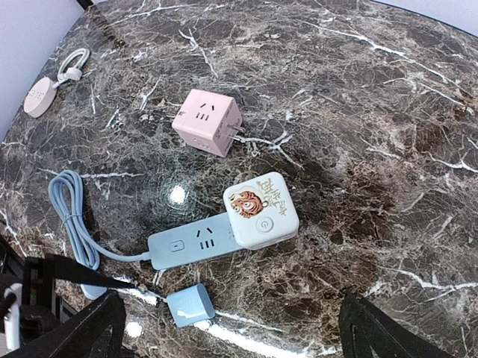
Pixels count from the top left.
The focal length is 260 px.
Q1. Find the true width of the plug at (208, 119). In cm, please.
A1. 7.4 cm

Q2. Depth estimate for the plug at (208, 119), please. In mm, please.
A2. 287 mm

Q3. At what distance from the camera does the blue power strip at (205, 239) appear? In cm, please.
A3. 27.8 cm

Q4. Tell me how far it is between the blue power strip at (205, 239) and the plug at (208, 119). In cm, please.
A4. 13.5 cm

